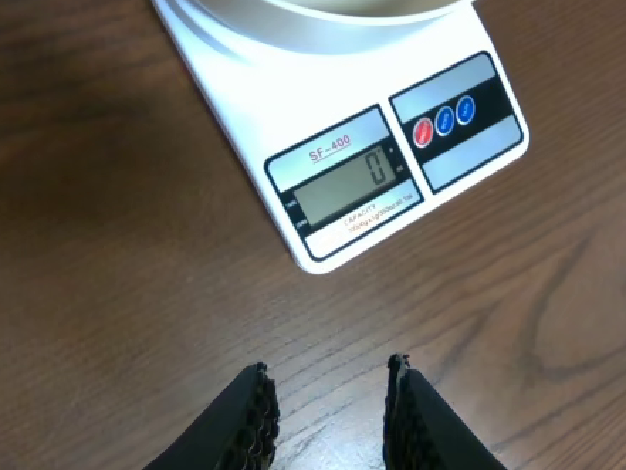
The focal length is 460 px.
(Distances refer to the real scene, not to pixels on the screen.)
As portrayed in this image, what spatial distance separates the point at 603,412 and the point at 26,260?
12.68 inches

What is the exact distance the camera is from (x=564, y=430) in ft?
0.851

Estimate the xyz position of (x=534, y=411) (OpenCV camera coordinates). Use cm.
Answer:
(12.7, 10.1, 25.7)

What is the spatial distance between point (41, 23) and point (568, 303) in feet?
1.044

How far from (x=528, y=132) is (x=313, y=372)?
0.189 metres

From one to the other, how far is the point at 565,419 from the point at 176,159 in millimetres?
260

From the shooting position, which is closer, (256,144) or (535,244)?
(256,144)

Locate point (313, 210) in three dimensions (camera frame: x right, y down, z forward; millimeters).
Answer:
(0, -12, 223)

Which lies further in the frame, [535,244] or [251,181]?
[535,244]

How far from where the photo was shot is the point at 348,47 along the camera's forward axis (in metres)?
0.175

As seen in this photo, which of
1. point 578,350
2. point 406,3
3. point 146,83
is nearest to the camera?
point 406,3

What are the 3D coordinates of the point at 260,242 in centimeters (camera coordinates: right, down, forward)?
(-2.6, 0.4, 23.5)

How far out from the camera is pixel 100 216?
221 millimetres

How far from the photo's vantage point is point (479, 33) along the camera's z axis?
0.246 meters

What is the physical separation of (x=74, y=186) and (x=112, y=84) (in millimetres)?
53

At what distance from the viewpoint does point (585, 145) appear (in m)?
0.280

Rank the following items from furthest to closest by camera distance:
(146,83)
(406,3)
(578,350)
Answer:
(578,350), (146,83), (406,3)

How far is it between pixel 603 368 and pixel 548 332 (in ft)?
0.146

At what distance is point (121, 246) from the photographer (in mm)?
222

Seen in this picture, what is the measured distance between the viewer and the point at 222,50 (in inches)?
8.33

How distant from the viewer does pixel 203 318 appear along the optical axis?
226mm

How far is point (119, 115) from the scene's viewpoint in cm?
22.7
